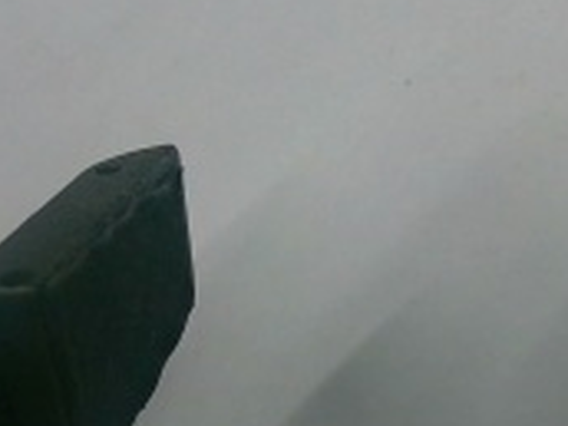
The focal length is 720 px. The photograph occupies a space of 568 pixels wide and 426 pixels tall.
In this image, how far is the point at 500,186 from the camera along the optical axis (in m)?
0.133

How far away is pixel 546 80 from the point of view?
0.144 m

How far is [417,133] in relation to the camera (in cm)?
14.5

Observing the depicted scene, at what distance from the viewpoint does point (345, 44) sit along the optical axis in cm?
16.3

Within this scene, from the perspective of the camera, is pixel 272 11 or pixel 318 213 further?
pixel 272 11

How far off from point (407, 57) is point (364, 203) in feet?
0.126

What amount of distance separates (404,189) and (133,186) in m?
0.061

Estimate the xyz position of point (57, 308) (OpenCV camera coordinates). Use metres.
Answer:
(-0.022, 0.010, 0.076)

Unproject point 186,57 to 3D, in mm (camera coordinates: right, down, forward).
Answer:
(-22, -36, 173)

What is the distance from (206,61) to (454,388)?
96 mm

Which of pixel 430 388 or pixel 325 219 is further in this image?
pixel 325 219

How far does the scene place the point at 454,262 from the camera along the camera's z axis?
12.7 cm

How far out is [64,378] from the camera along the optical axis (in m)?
0.078

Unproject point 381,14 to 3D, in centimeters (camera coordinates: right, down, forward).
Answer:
(2.3, -4.6, 16.6)

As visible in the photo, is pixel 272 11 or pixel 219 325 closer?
pixel 219 325

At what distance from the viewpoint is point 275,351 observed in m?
0.128

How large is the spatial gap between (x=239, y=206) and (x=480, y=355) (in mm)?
57

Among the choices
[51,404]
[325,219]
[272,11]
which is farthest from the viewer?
[272,11]

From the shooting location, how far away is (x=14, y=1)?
201mm

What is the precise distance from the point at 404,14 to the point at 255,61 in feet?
0.117

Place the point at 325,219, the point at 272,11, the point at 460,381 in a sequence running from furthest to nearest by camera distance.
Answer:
1. the point at 272,11
2. the point at 325,219
3. the point at 460,381

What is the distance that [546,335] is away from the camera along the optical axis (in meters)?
0.116
